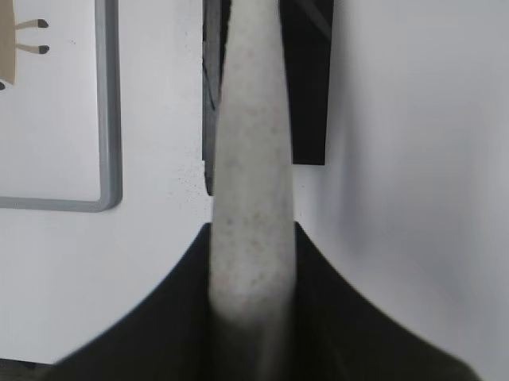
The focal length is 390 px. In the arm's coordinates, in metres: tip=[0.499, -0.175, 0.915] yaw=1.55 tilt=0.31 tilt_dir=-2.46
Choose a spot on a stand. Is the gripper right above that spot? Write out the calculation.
Stand: pixel (310, 88)
Spot straight below the gripper: (252, 257)
Offset right in the picture ≈ 0.012 m
Offset up in the picture ≈ 0.055 m
Picture right, in the arm's axes = (cos(yaw), sin(yaw)) = (cos(1.55), sin(1.55)) = (0.021, 1.000)
Picture up, in the arm's axes = (-sin(yaw), cos(yaw)) = (-1.000, 0.021)
Move = offset right * picture right + offset up * picture up = 0.012 * (0.021, 1.000) + 0.055 * (-1.000, 0.021) = (-0.055, 0.013) m
Goal = tip + move = (0.499, -0.175) + (-0.055, 0.013) = (0.444, -0.162) m
Length of the move = sqrt((-0.055)^2 + 0.013^2) = 0.057 m
Lined up (within 0.02 m)? 0.057 >= 0.02, so no
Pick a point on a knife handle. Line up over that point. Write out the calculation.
Knife handle: pixel (250, 199)
Spot straight below the gripper: (252, 257)
Offset right in the picture ≈ 0.005 m
Offset up in the picture ≈ 0.027 m
Picture right, in the arm's axes = (cos(yaw), sin(yaw)) = (cos(1.55), sin(1.55)) = (0.021, 1.000)
Picture up, in the arm's axes = (-sin(yaw), cos(yaw)) = (-1.000, 0.021)
Move = offset right * picture right + offset up * picture up = 0.005 * (0.021, 1.000) + 0.027 * (-1.000, 0.021) = (-0.027, 0.006) m
Goal = tip + move = (0.499, -0.175) + (-0.027, 0.006) = (0.472, -0.169) m
Length of the move = sqrt((-0.027)^2 + 0.006^2) = 0.028 m
Already lined up (within 0.02 m)? 0.028 >= 0.02, so no
